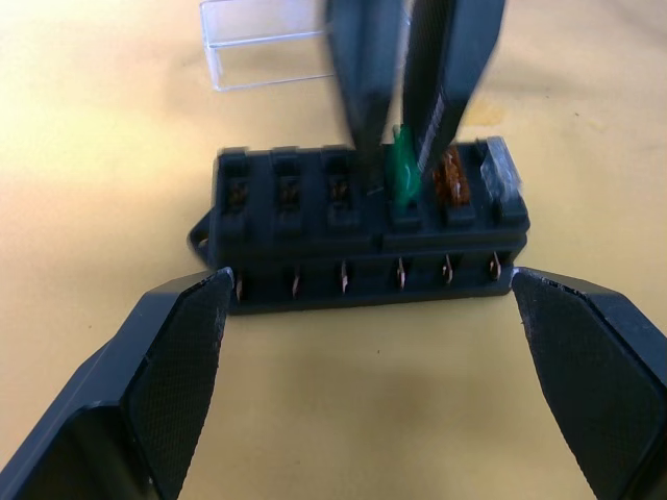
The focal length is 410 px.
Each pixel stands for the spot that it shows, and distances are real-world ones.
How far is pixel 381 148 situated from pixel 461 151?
4.4 cm

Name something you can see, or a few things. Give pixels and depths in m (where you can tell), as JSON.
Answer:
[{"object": "clear cover", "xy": [262, 47]}, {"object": "black fuse box", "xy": [365, 234], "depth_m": 0.123}, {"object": "clear-grey fuse", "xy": [499, 170]}, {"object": "green fuse", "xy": [405, 175], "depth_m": 0.116}, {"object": "orange fuse", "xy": [450, 177], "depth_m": 0.129}]

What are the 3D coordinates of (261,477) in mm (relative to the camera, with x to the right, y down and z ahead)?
(-20, 62, 110)

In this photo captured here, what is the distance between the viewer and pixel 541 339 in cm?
8.9

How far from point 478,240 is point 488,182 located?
2.1 centimetres

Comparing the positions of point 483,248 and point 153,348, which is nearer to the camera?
point 153,348

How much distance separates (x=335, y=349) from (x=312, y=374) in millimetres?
12

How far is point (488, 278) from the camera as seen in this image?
0.14 m

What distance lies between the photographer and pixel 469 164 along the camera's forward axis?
0.460 feet

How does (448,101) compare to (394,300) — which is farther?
(394,300)

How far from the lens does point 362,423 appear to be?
0.12 meters

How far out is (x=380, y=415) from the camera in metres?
0.12

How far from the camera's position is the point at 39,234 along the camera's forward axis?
15.1 centimetres

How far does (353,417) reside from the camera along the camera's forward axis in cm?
12.3

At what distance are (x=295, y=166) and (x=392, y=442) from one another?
9.0cm

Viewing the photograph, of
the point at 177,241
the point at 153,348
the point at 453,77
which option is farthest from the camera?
the point at 177,241

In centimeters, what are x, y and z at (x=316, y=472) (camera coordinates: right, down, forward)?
(-0.5, 6.2, 11.3)

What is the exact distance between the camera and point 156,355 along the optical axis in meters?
0.06
